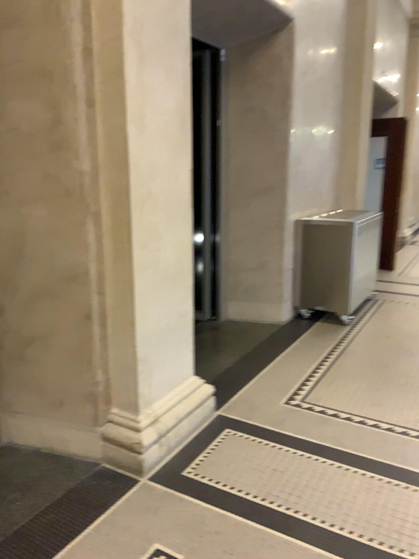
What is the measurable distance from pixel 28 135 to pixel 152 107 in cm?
60

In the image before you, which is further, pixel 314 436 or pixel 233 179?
pixel 233 179

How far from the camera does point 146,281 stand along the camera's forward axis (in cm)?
237

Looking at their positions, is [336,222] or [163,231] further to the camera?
[336,222]

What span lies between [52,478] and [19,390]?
1.59 feet

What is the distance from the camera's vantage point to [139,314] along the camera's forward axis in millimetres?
2320

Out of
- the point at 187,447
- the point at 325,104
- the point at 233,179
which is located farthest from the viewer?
the point at 325,104

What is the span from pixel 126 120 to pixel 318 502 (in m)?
1.92

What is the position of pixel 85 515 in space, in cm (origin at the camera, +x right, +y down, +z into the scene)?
(-54, 106, 204)

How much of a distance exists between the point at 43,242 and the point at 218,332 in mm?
2429

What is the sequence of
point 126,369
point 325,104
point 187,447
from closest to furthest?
point 126,369, point 187,447, point 325,104

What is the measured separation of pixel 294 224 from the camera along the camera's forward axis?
459 centimetres

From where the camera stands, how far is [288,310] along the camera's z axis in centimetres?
471

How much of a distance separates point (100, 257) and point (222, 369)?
5.39ft

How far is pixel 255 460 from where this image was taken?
7.97 ft

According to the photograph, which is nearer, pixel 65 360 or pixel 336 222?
pixel 65 360

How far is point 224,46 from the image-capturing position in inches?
164

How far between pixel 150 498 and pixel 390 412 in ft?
5.25

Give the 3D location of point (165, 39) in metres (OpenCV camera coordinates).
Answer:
(-0.21, -1.14, 2.28)

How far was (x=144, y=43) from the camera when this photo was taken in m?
2.15

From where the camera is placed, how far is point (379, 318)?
186 inches

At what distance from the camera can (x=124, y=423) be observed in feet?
7.76

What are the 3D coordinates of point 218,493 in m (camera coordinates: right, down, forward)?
(0.04, 1.02, 2.17)
